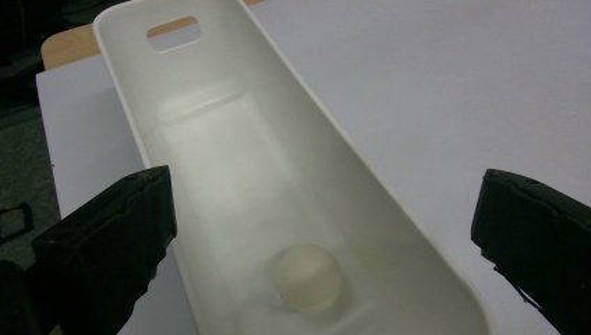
So how far away from us is the pale ball at [307, 277] in this picture (centimeters)? Digits only.

19.8

How far from the camera would you say the spot at [88, 45] is (centimeters)? Digits only.

36.2

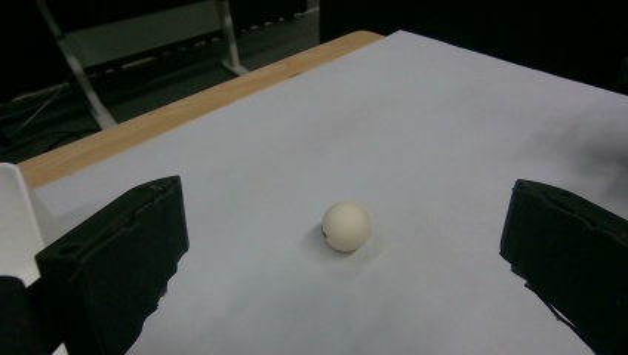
So how far away from us is the spot at [37, 161] in this picture (centimeters)? Digits only.

38.5

How far from the camera would you say the ball at [345, 227] is (centimeters)? Digits only.

24.7

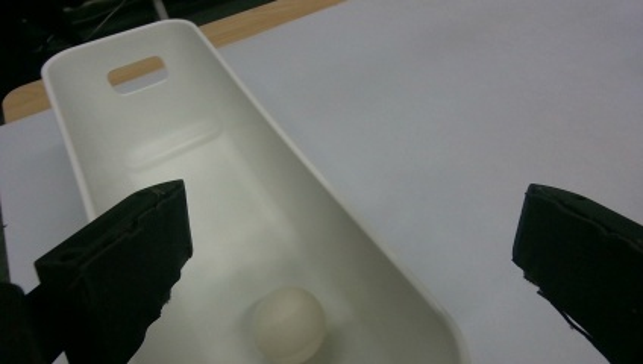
So how far away from us is the spot at [589, 76] in this picture (centimeters)? Digits only.

34.0

How far from the camera would you say the spot at [504, 23] is (centimeters)? Digits only.

40.2

